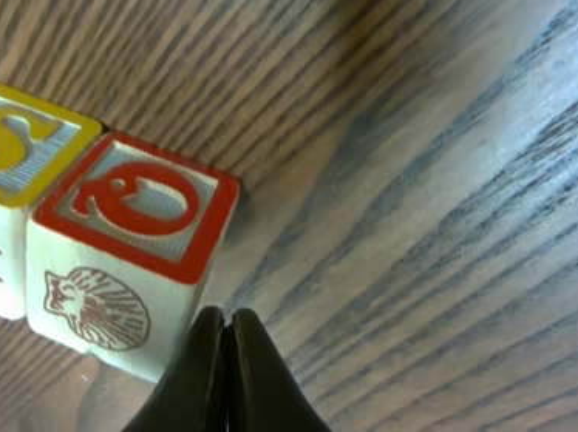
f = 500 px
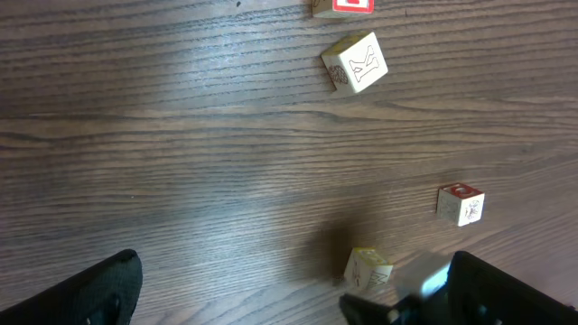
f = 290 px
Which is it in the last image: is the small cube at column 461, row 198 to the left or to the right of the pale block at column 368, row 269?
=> Right
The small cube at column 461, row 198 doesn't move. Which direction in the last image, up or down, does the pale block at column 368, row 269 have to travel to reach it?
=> Up
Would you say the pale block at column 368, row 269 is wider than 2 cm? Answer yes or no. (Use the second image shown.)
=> Yes
